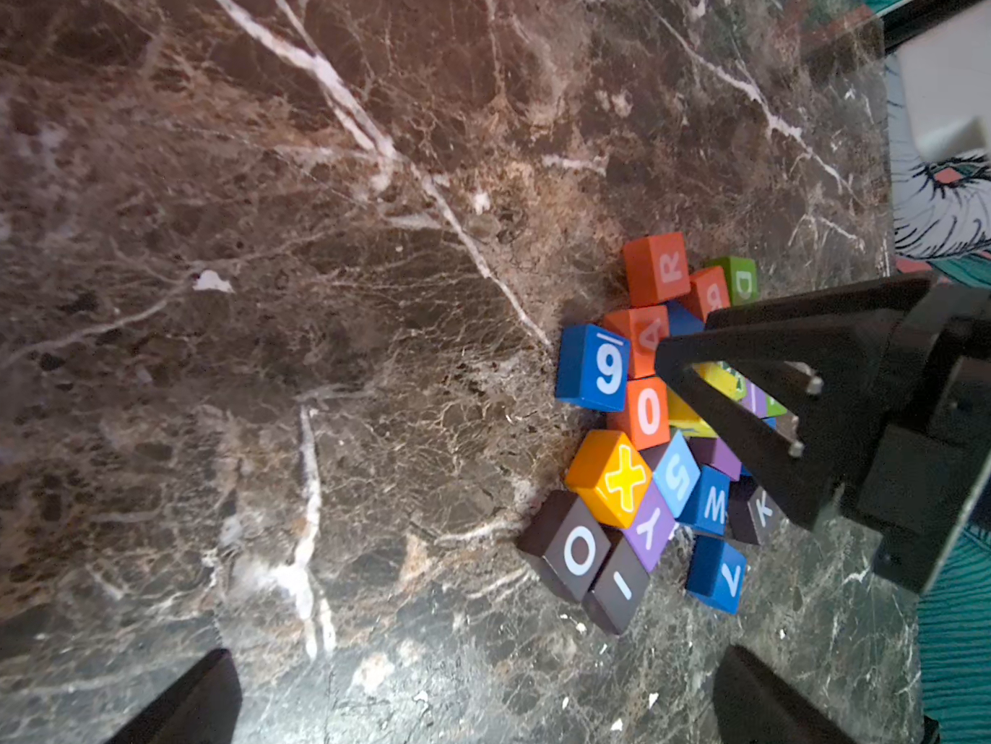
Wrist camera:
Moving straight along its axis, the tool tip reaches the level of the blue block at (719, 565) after 13 centimeters.
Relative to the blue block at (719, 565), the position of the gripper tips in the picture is lower.
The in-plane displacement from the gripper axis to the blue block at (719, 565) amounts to 13 centimeters to the right and 10 centimeters down.
